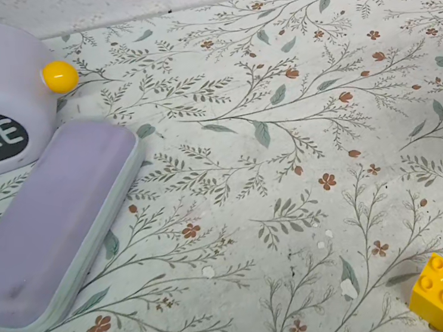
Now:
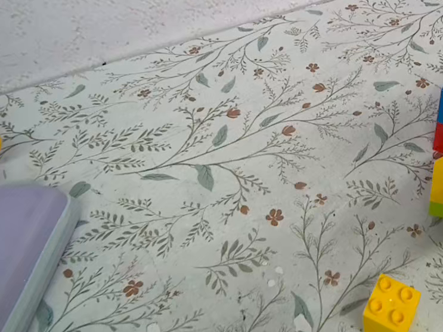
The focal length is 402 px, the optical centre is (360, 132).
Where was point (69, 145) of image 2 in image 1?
[136, 88]
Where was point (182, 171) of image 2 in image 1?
[241, 126]
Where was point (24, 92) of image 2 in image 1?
[96, 31]
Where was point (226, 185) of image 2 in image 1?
[281, 144]
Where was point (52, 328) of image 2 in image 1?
[118, 257]
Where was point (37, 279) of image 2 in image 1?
[107, 210]
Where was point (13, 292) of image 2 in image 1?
[87, 220]
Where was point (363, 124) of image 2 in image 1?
[422, 99]
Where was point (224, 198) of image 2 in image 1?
[279, 156]
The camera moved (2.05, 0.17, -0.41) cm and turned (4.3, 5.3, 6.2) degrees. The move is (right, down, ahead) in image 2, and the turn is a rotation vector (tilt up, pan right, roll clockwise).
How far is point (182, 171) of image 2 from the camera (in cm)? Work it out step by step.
Same point in image 1: (241, 126)
Lens distortion: small
Corrected for the turn = (241, 126) rotated by (-4.3, -5.3, -6.2) degrees = (201, 172)
Shift in x = 201 − 182 = 19 px
Pixels from centre = 201 − 360 = -159 px
Depth = (focal length × move right − pixels from centre × move ahead) ÷ shift = (402 × 2.05 − (-159) × (-0.41)) ÷ 19 = (824.1 − 65.19) ÷ 19 = 758.91 ÷ 19 = 39.9 cm
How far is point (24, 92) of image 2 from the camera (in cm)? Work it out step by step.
Same point in image 1: (96, 31)
Lens distortion: small, but non-square pixels can throw off triangulation
Depth ≈ 49.7 cm
